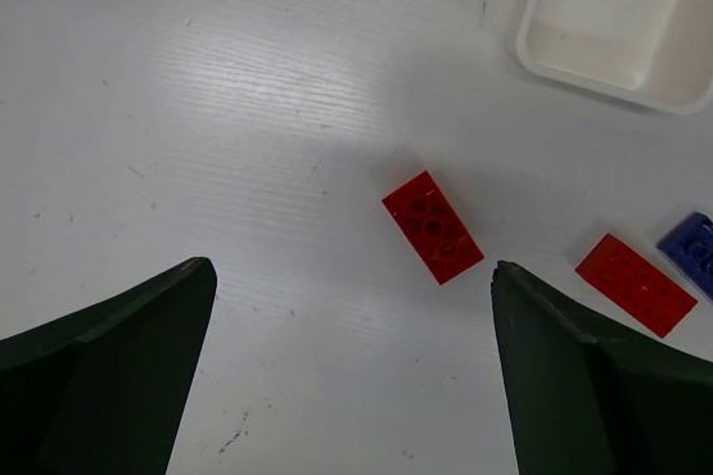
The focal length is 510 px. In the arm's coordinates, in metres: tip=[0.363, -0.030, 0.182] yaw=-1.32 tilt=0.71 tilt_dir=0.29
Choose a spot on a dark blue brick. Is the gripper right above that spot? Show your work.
Dark blue brick: at (696, 245)
Going straight down, the gripper lands at: (364, 195)
Gap right in the picture ~ 0.201 m
Gap up in the picture ~ -0.026 m
Picture right, in the arm's axes = (cos(yaw), sin(yaw)) = (cos(-1.32), sin(-1.32)) = (0.248, -0.969)
Picture up, in the arm's axes = (-sin(yaw), cos(yaw)) = (0.969, 0.248)
Move = gap right * picture right + gap up * picture up = 0.201 * (0.248, -0.969) + (-0.026) * (0.969, 0.248) = (0.025, -0.201) m
New position = tip + move = (0.363, -0.030) + (0.025, -0.201) = (0.388, -0.231) m
Distance to move = sqrt(0.025**2 + (-0.201)**2) = 0.203 m
Lined up (within 0.02 m)? 0.203 >= 0.02, so no
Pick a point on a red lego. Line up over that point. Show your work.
Red lego: at (420, 209)
Going straight down, the gripper lands at: (364, 195)
Gap right in the picture ~ 0.033 m
Gap up in the picture ~ -0.005 m
Picture right, in the arm's axes = (cos(yaw), sin(yaw)) = (cos(-1.32), sin(-1.32)) = (0.248, -0.969)
Picture up, in the arm's axes = (-sin(yaw), cos(yaw)) = (0.969, 0.248)
Move = gap right * picture right + gap up * picture up = 0.033 * (0.248, -0.969) + (-0.005) * (0.969, 0.248) = (0.003, -0.033) m
New position = tip + move = (0.363, -0.030) + (0.003, -0.033) = (0.366, -0.063) m
Distance to move = sqrt(0.003**2 + (-0.033)**2) = 0.033 m
Already lined up (within 0.02 m)? 0.033 >= 0.02, so no
